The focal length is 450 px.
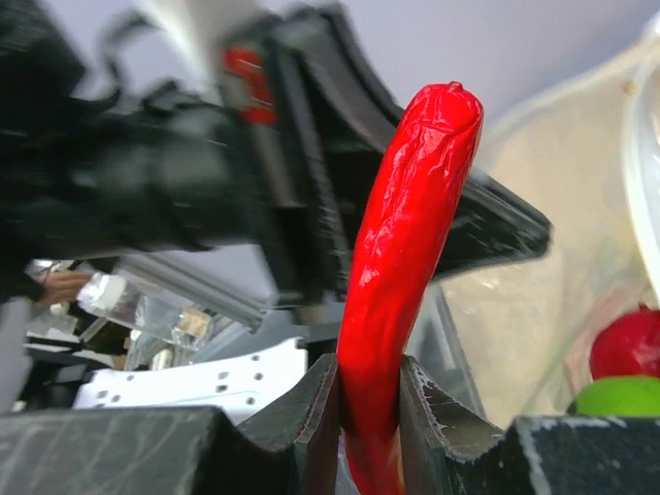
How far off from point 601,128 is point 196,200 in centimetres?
42.8

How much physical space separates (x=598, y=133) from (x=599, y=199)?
3.20 inches

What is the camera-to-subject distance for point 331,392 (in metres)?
0.103

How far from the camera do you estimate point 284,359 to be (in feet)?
1.137

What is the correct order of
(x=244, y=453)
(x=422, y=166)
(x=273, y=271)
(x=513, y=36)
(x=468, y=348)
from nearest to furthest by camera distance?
(x=244, y=453)
(x=422, y=166)
(x=273, y=271)
(x=468, y=348)
(x=513, y=36)

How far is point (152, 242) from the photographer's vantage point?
0.179m

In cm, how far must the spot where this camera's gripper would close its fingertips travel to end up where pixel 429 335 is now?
33.3

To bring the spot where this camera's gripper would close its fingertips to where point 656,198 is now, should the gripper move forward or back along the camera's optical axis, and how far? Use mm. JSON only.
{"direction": "back", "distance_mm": 28}

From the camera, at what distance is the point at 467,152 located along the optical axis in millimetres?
107

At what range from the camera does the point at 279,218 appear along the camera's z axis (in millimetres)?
151

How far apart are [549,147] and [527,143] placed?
0.103ft

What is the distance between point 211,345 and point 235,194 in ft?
2.233

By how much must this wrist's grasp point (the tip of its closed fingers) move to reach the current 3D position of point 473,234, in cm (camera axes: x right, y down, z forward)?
(4.2, -4.3, 2.3)

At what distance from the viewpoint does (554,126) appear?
47.2cm

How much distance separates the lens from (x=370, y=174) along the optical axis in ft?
0.509

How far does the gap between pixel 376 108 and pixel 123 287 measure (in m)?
0.648

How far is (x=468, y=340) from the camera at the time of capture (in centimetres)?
42.6

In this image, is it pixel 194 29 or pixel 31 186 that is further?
pixel 31 186

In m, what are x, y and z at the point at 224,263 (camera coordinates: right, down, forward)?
(-0.149, 0.023, 0.658)

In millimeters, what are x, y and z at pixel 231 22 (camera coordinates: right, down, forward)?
(-28, -64, 130)

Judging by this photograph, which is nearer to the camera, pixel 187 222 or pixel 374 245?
pixel 374 245

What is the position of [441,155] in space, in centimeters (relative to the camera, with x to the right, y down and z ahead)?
(2.7, -2.2, 10.5)

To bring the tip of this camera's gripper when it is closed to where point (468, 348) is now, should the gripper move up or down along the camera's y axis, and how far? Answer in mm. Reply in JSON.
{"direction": "down", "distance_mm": 60}

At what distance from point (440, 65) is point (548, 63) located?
0.124 m

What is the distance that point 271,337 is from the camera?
0.666 m

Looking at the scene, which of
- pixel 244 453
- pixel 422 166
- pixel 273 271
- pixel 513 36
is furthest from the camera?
pixel 513 36

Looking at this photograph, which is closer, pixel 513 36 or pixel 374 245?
pixel 374 245
